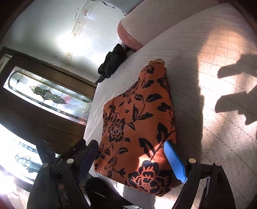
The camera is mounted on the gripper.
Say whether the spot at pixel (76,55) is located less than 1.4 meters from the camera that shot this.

Yes.

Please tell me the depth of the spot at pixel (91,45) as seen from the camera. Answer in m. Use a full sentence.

The spot at pixel (91,45) appears at a camera distance of 0.81 meters.

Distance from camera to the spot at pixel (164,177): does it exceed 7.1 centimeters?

Yes.

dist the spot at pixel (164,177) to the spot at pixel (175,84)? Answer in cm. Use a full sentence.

Between the spot at pixel (164,177) and the spot at pixel (175,84), the distance is 20 centimeters.

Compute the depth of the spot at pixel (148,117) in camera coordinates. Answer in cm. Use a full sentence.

Seen from the camera, the spot at pixel (148,117) lies at a depth of 17 centimeters.

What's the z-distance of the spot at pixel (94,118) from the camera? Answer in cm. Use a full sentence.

The spot at pixel (94,118) lies at roughly 62 centimeters from the camera.

